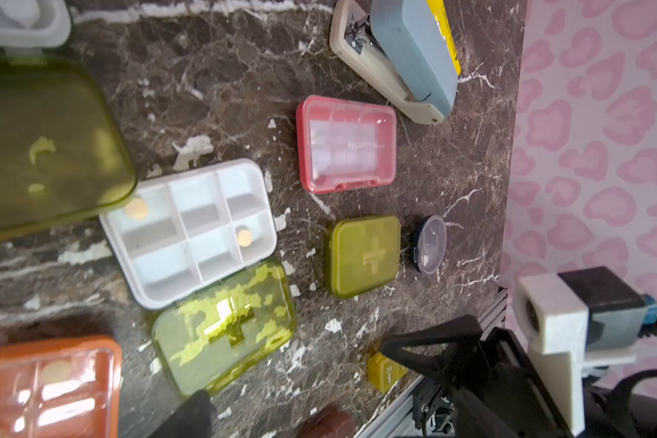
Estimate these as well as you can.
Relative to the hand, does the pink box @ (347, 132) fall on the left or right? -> Right.
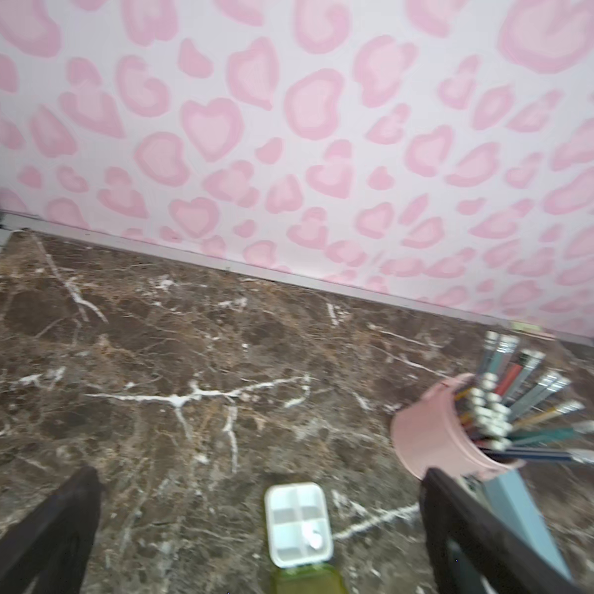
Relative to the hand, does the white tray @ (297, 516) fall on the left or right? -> Right.
